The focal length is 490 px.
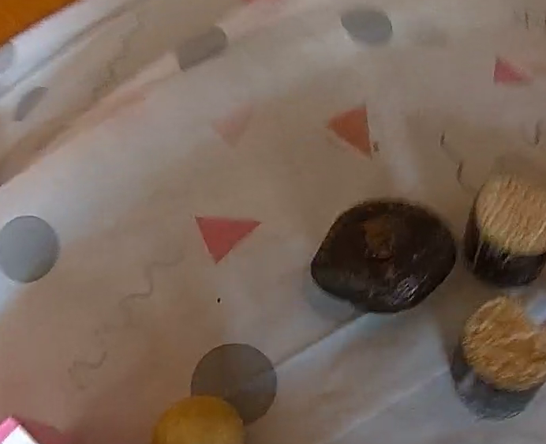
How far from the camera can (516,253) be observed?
0.155 m

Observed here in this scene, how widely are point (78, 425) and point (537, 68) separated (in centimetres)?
30.0

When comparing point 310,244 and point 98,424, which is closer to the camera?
point 98,424

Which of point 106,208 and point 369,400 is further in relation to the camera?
point 106,208

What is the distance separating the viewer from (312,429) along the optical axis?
14.9 centimetres

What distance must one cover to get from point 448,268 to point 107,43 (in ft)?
0.848

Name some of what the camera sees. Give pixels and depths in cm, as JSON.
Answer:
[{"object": "small yellow fruit", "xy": [197, 431], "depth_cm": 13.4}, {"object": "dark round fruit", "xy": [383, 256], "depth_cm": 15.9}]

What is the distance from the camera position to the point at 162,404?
0.528 feet

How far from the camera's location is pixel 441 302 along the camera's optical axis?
0.561 ft

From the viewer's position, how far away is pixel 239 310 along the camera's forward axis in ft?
0.589

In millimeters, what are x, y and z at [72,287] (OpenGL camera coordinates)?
(-86, -26, -197)

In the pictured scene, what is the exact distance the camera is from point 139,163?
22.6 cm

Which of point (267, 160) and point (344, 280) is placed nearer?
point (344, 280)

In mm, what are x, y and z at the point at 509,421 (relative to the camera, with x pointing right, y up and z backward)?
(82, -62, -141)

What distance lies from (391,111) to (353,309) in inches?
4.38

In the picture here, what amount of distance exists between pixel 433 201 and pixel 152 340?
0.423 feet

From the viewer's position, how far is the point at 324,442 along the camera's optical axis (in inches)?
5.75

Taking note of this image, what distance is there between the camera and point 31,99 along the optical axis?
11.57 inches
